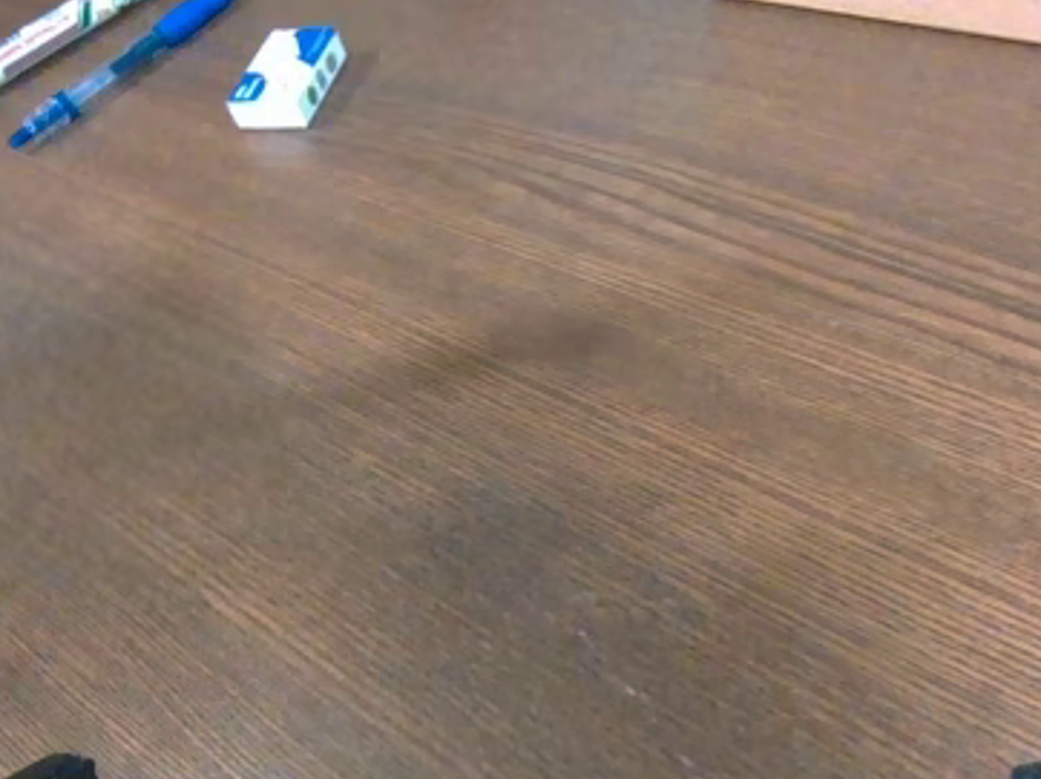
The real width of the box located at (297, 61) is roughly 4 cm.
